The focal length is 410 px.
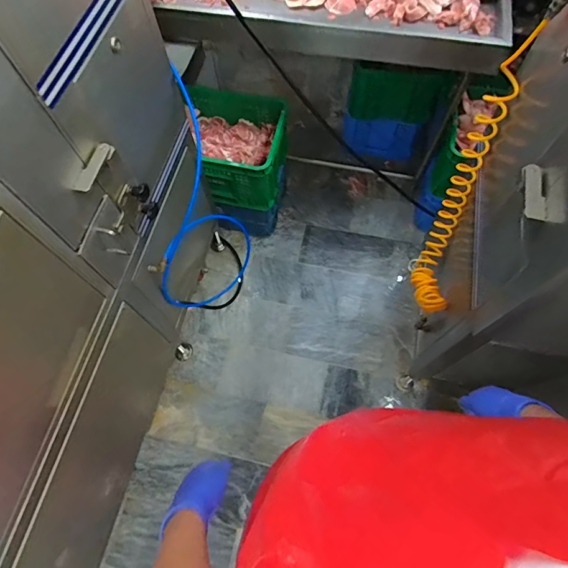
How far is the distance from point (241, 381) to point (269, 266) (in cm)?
51.1

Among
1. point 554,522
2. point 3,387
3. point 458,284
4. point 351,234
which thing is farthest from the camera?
point 351,234

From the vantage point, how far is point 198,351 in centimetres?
164.5

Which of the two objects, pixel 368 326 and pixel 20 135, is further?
pixel 368 326

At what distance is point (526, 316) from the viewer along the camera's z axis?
770mm

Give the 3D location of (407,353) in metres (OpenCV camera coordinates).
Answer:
(0.483, 0.271, 1.628)

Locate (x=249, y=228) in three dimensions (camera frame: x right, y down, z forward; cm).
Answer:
(-15.4, -25.4, 180.9)

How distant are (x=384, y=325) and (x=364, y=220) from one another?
538mm

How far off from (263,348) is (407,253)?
764 mm

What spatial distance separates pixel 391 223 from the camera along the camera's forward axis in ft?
6.188

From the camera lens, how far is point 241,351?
1.630 metres

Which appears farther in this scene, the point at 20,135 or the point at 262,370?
the point at 262,370

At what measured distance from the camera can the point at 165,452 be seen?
1492 mm

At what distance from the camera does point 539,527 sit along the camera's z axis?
23.0 cm

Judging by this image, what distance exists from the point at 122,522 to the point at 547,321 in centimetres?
141.8

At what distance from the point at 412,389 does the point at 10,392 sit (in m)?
1.288

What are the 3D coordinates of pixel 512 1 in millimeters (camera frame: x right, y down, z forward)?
(765, -945, 1319)

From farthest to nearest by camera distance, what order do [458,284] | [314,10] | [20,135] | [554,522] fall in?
[314,10] > [458,284] > [20,135] > [554,522]

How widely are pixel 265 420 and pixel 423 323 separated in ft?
2.249

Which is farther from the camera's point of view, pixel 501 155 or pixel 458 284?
pixel 458 284

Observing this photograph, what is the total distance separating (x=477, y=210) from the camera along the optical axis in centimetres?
110.3

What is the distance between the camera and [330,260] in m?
1.814

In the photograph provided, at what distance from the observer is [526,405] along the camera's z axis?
0.662 metres
